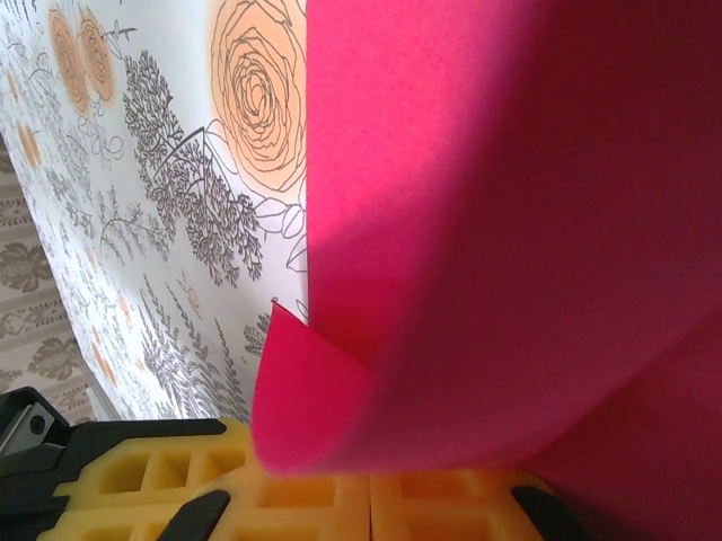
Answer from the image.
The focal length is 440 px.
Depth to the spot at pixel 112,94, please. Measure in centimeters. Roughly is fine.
15 cm
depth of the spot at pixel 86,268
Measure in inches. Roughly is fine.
12 in
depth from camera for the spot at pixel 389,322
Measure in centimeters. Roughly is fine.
8 cm
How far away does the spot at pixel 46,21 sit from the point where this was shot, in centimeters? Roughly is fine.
18 cm
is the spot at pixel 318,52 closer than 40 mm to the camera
No
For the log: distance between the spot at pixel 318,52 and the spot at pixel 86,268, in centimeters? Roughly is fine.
31 cm
